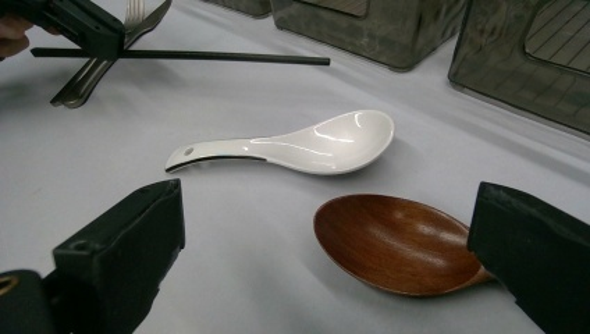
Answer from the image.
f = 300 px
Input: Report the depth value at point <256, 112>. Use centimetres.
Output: approx. 20.9 cm
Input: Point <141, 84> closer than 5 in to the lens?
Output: no
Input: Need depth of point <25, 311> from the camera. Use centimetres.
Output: approx. 4.4 cm
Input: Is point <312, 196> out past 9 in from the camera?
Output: no
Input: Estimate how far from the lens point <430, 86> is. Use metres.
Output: approx. 0.197 m
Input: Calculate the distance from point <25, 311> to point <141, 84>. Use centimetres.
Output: approx. 25.6 cm
